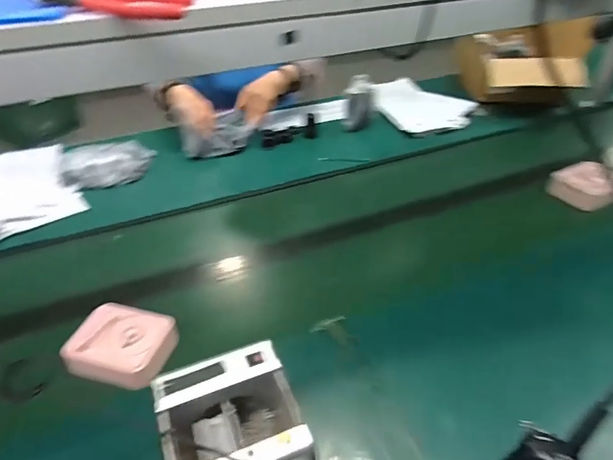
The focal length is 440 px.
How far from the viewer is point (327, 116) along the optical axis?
1188 mm

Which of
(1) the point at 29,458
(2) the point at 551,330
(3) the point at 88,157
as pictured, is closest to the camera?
(1) the point at 29,458

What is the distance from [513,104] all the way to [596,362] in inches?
34.72

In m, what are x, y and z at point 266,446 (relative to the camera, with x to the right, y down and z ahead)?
(-0.035, 0.191, 0.391)

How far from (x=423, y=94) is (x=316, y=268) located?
71.7 centimetres

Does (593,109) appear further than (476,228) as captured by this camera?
Yes

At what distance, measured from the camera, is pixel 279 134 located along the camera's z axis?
1.144 metres

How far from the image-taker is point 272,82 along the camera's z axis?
1.162 metres

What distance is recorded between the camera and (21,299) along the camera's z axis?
30.52 inches

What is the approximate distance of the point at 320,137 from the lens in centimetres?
120.0

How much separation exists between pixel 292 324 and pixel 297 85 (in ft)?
2.217

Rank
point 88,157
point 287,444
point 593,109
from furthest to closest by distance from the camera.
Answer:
point 593,109
point 88,157
point 287,444

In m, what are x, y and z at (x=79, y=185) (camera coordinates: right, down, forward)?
(-0.505, -0.100, 0.971)

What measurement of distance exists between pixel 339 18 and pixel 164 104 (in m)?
0.866

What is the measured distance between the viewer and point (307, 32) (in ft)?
1.368

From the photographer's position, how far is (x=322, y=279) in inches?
36.25

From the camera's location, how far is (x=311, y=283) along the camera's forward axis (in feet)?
3.021

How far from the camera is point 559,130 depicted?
1255 mm

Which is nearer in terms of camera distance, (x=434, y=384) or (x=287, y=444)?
(x=287, y=444)

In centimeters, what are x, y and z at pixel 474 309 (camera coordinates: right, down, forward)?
(28.2, 13.3, 74.7)

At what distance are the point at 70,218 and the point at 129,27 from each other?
2.178 ft

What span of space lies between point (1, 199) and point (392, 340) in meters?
0.907

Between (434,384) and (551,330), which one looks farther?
(434,384)
